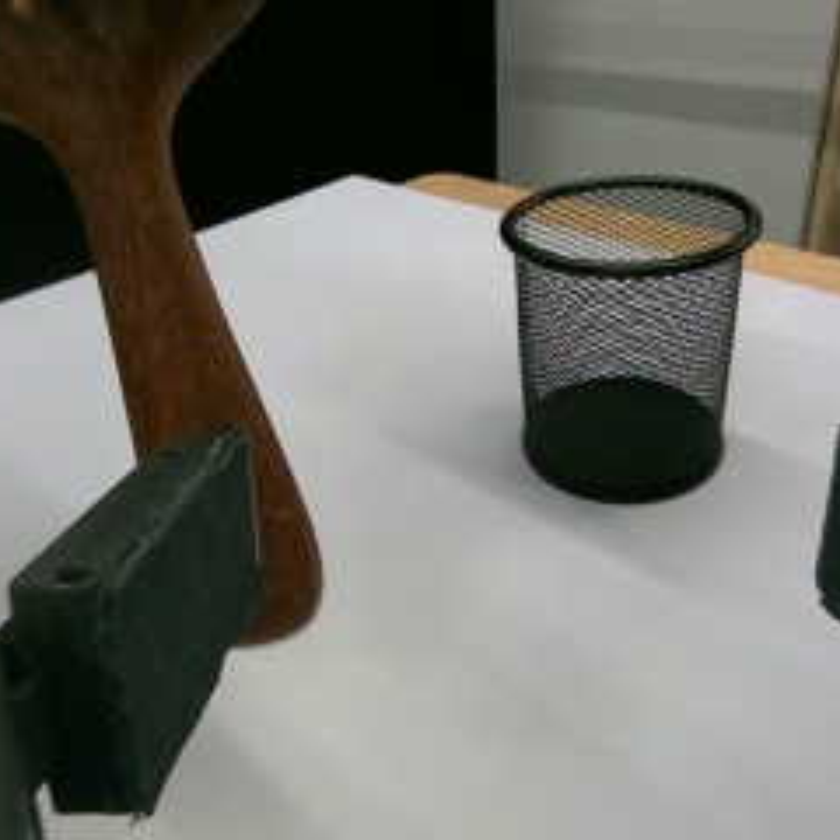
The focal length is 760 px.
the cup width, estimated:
75 mm
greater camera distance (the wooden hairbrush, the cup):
The cup
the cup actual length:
127 mm
